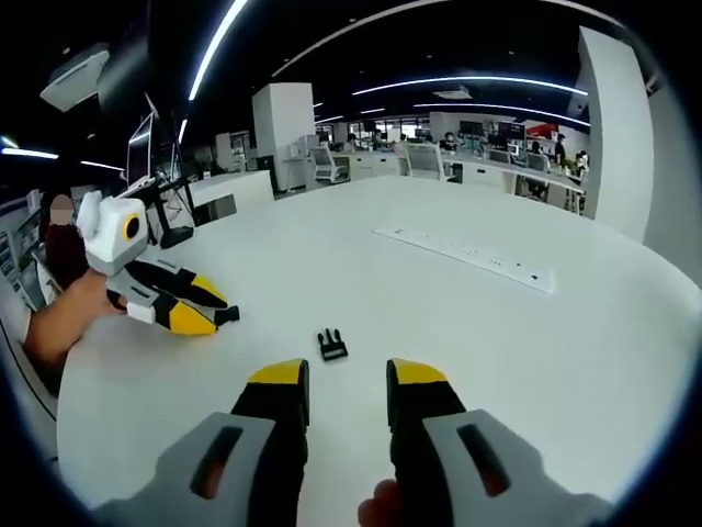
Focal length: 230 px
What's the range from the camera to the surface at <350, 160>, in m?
It's 2.933 m away.
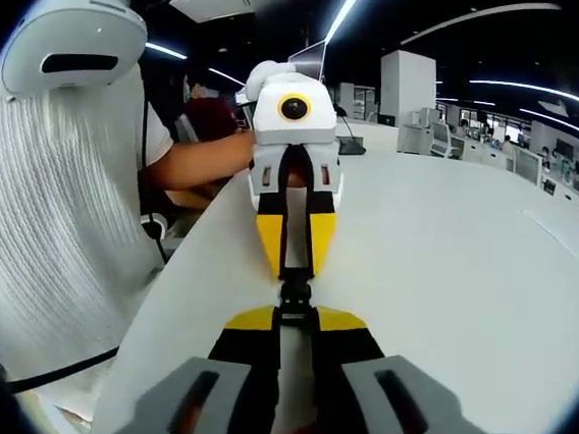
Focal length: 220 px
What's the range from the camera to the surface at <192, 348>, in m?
It's 0.108 m away.
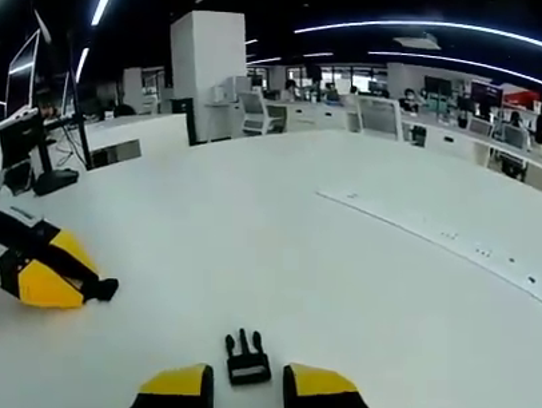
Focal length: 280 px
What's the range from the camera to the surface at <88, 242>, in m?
It's 0.243 m away.
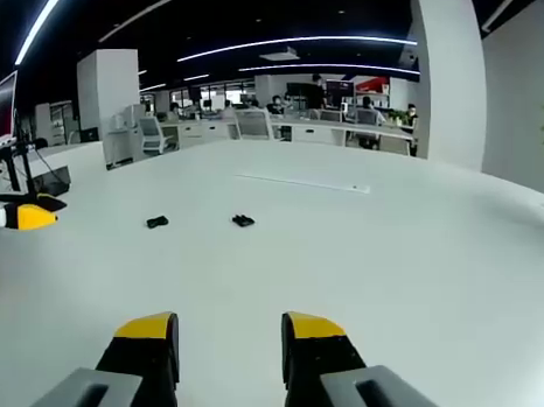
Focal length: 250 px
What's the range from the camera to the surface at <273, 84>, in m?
It's 4.862 m away.
